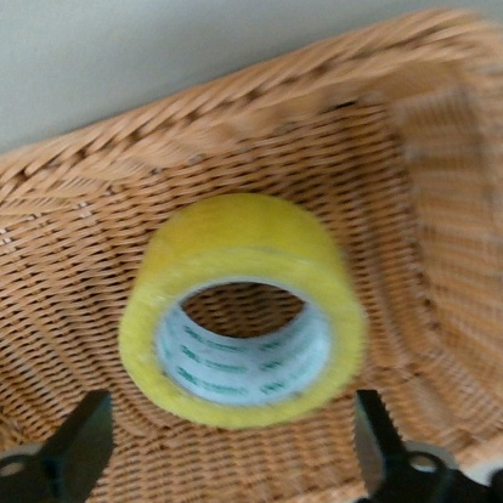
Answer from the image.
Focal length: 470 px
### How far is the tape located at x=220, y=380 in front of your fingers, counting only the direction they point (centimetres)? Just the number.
7.9

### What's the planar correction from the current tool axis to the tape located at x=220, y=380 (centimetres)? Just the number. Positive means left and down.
+1.2, +2.5

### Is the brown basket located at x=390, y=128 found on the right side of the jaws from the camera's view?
yes

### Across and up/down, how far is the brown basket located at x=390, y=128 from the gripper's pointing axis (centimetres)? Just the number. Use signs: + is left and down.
-7.3, -10.5

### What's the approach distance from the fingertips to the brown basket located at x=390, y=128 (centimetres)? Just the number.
7.8

